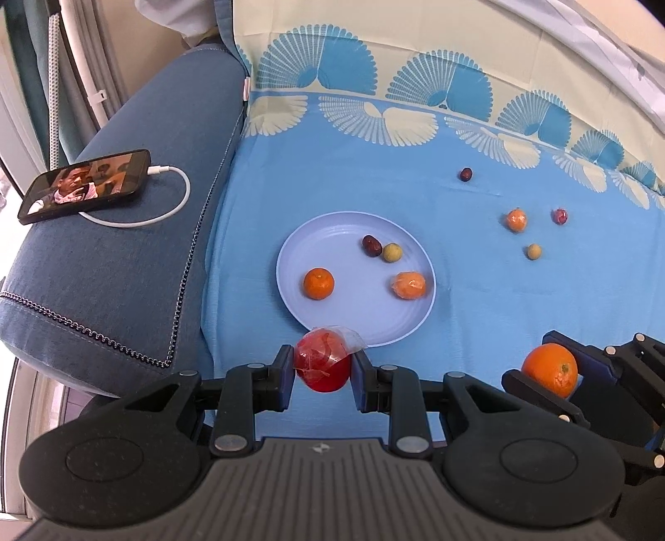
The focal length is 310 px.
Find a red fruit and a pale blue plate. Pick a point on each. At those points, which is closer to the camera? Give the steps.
Red fruit: pixel (322, 361), depth ≈ 13.0 cm
Pale blue plate: pixel (363, 303), depth ≈ 37.1 cm
Comparison: 13.0 < 37.1
Answer: red fruit
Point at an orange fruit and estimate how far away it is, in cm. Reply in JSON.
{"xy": [550, 365], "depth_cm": 12.8}
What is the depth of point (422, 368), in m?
0.330
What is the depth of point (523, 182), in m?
0.538
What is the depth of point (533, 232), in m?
0.465
